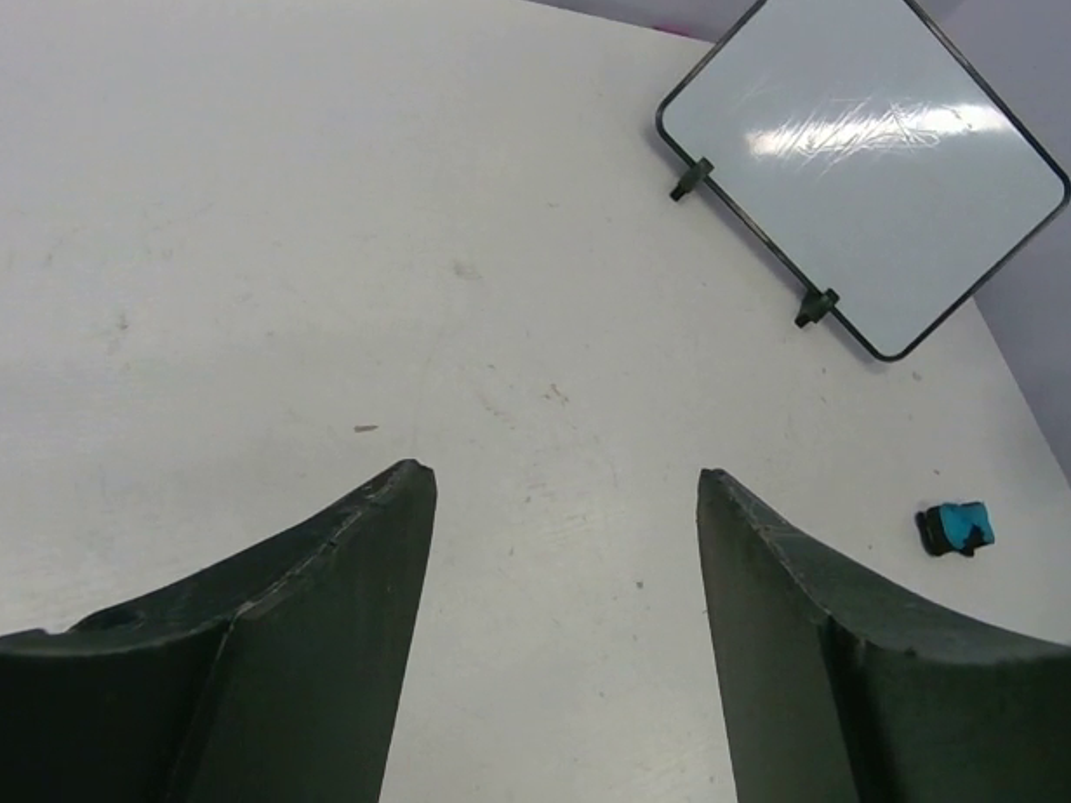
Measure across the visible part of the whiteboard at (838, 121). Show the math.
Physical size ≈ 29.2 cm
Edges: (741, 21), (986, 275)
Apparent size = √((986 − 741)² + (275 − 21)²) = 353 px
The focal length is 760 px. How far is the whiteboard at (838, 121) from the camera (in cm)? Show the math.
Distance from the camera = focal length × physical size ÷ apparent size = 760 × 29.2 ÷ 353 = 62.9 cm
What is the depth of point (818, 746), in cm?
7.2
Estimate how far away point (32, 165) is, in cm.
36.9
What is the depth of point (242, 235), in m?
0.41
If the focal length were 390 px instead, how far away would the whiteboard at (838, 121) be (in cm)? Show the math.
Distance from the camera = focal length × physical size ÷ apparent size = 390 × 29.2 ÷ 353 = 32.3 cm
